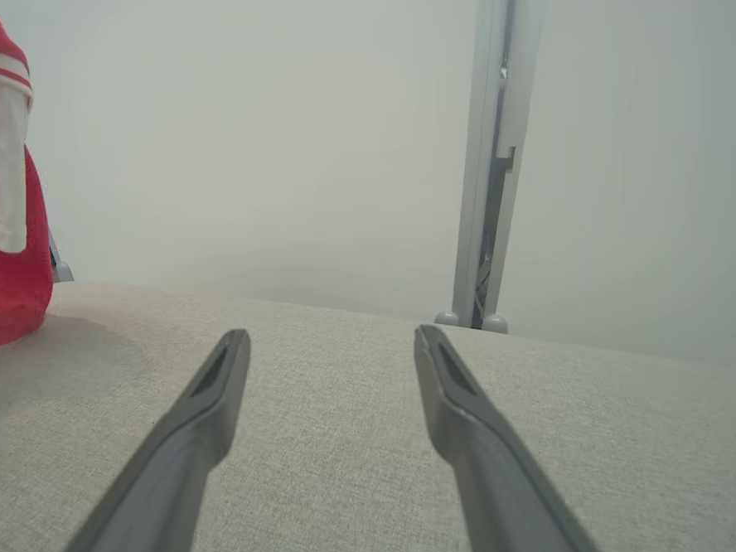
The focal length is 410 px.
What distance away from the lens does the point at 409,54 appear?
1.811ft

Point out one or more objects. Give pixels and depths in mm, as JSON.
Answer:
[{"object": "table", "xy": [331, 336], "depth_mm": 373}]

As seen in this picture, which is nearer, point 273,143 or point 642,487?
point 642,487

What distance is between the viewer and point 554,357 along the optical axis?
36.0 cm

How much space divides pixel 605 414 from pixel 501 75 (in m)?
0.438

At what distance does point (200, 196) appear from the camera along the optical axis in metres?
0.734

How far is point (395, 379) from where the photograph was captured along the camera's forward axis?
31.1cm

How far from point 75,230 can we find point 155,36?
493 mm

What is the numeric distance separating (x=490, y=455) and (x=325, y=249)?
0.640m

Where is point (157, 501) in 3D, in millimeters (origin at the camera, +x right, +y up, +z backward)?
(-32, -35, -60)

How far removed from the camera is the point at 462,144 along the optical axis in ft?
1.896

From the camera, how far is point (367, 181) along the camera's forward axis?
63.4cm

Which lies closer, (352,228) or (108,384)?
(108,384)

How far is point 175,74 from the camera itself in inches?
25.68

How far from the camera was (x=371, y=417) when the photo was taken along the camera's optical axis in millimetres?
270

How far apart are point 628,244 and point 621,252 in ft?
0.042

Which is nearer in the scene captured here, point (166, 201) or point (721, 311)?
point (721, 311)

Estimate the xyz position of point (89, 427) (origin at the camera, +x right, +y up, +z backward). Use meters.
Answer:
(-0.187, -0.102, -0.255)
